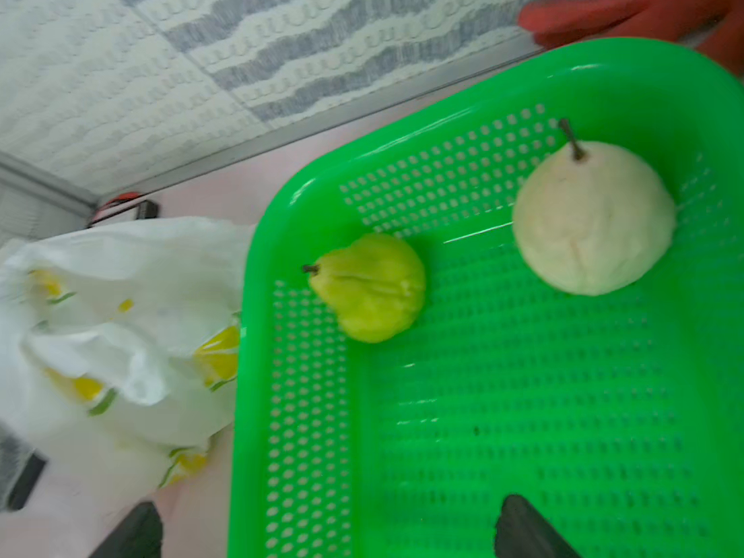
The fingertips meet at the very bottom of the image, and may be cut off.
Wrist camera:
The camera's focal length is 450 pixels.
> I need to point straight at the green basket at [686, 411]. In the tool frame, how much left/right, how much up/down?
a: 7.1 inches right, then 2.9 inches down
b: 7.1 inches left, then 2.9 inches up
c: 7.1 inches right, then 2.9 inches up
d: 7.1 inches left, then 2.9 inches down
a: 7.1 inches right, then 2.9 inches down
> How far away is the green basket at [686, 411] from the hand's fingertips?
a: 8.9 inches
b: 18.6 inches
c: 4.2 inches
a: 8.9 inches
